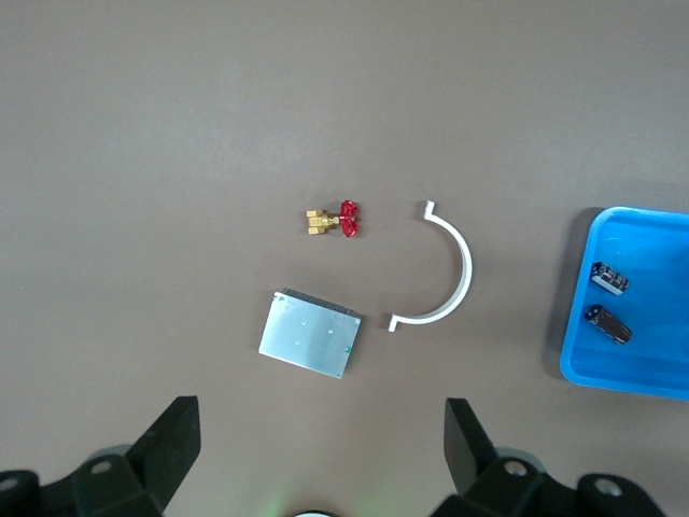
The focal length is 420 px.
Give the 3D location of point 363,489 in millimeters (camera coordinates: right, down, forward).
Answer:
(25, 375, 686)

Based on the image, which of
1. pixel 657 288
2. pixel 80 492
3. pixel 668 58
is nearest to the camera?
pixel 80 492

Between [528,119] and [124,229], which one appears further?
[124,229]

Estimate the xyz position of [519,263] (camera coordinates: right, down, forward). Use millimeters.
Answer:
(252, 0, 612)

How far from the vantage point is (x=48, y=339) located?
672 millimetres

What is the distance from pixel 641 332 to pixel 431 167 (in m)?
0.398

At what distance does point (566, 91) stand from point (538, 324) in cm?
33.5

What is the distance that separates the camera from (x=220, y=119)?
601 millimetres

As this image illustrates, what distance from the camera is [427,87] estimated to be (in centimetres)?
57.9

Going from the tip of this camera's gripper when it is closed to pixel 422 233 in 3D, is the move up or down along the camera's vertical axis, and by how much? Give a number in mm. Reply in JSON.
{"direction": "up", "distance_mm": 106}

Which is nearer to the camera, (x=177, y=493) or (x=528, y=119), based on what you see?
(x=528, y=119)

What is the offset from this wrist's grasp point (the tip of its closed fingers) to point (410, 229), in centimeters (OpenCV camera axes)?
(10.2, -11.1, 44.8)

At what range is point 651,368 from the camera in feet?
2.031

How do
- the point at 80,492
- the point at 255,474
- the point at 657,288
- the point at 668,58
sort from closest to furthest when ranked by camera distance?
the point at 80,492 → the point at 668,58 → the point at 657,288 → the point at 255,474

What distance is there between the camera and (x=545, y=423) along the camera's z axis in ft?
2.135

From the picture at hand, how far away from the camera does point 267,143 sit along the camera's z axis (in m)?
0.603

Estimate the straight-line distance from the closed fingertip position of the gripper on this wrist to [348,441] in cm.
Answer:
55.7

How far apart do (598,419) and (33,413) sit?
91.9 centimetres

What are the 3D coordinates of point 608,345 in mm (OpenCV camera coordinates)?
(392, 124, 622)

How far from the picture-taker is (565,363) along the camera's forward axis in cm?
60.0

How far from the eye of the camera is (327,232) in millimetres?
620

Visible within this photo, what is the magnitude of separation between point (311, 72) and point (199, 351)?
45.5 cm

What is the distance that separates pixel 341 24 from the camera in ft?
1.874

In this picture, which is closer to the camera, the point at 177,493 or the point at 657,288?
the point at 657,288

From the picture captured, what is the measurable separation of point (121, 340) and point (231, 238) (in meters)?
0.252

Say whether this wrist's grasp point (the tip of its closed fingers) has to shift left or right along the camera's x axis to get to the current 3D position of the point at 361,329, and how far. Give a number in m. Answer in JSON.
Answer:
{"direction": "right", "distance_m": 0.031}

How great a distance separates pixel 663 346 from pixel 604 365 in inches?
3.58
